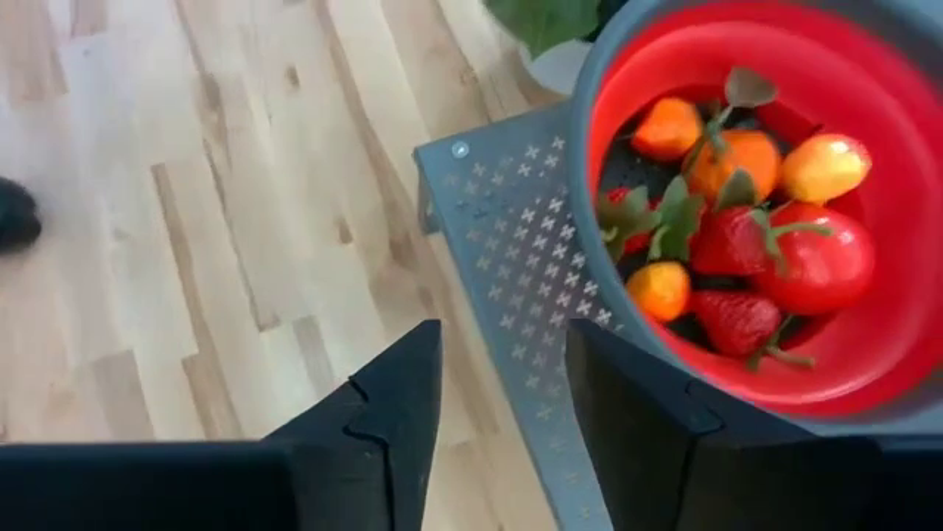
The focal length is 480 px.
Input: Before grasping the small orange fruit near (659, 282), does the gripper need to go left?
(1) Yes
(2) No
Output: 2
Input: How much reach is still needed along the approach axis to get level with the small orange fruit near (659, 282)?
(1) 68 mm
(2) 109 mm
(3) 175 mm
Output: 2
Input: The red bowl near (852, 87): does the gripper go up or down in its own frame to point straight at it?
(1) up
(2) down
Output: 1
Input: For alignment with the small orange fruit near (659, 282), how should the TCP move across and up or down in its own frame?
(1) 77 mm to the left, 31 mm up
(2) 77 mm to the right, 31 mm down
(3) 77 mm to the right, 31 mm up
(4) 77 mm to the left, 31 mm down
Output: 2
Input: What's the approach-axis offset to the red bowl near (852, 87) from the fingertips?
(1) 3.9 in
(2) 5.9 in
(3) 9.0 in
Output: 2
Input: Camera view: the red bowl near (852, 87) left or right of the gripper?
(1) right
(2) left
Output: 1
